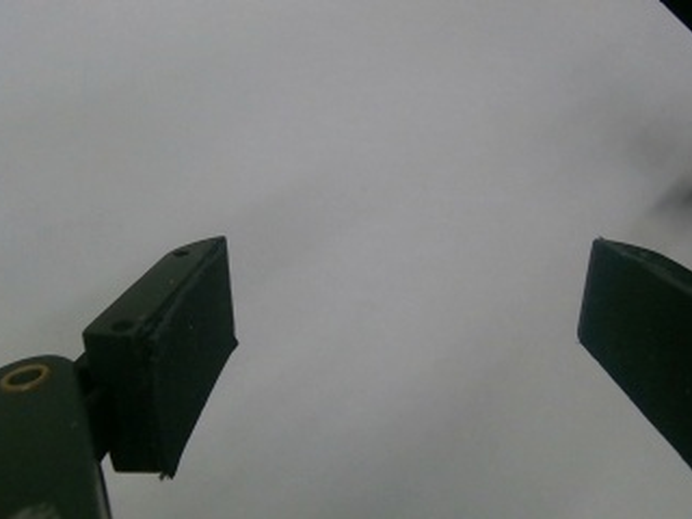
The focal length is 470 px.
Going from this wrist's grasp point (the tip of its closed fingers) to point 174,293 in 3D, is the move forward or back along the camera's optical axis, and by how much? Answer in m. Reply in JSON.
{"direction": "back", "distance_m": 0.033}

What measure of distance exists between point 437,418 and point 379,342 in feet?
0.139

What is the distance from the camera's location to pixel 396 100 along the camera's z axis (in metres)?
0.276

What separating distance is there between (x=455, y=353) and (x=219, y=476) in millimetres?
116

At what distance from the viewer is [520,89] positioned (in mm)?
315

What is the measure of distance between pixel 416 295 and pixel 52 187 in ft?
0.547

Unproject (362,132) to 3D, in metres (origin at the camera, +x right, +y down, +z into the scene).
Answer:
(0.009, -0.070, 0.259)

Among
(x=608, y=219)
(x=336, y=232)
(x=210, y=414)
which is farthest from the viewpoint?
(x=608, y=219)

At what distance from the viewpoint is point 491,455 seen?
210 millimetres

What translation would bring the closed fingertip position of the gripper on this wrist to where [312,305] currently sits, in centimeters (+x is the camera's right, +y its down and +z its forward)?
(-2.8, 1.9, 10.0)

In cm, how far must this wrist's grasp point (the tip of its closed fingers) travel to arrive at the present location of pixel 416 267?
12.6

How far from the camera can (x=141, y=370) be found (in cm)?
6.9

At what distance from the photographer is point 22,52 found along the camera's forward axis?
0.217 meters

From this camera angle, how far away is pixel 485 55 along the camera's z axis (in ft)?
1.042

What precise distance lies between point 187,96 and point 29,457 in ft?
0.699

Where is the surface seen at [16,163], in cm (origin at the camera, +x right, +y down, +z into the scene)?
(-13.7, -4.0, 19.8)

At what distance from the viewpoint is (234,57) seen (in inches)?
9.93

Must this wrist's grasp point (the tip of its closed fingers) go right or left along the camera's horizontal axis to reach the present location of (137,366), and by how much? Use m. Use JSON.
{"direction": "left", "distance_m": 0.043}

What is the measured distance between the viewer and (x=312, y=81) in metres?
0.262

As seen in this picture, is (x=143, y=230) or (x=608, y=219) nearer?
(x=143, y=230)

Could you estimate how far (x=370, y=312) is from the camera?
0.716 feet

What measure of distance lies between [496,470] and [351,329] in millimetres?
90

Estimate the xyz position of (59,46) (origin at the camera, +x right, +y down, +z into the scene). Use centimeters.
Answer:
(-13.5, -10.1, 22.4)

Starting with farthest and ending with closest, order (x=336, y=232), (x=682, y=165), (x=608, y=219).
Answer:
(x=682, y=165) > (x=608, y=219) > (x=336, y=232)

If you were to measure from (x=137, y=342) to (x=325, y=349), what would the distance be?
0.141 meters

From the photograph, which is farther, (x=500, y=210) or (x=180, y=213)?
(x=500, y=210)
